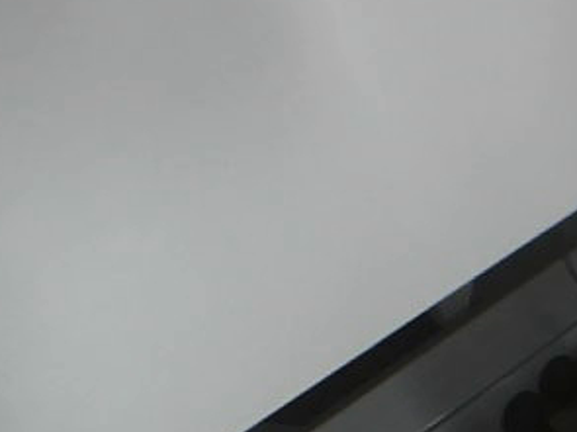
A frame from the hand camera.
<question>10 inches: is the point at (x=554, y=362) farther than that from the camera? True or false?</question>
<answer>true</answer>
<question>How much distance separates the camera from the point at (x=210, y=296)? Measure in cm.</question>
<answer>29 centimeters</answer>
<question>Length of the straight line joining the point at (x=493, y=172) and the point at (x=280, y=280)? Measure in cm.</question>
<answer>8 centimeters</answer>
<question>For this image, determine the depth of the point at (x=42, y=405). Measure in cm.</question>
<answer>27 centimeters</answer>
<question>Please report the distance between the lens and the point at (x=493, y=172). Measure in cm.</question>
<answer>32 centimeters</answer>
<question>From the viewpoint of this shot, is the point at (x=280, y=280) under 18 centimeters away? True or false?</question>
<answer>false</answer>
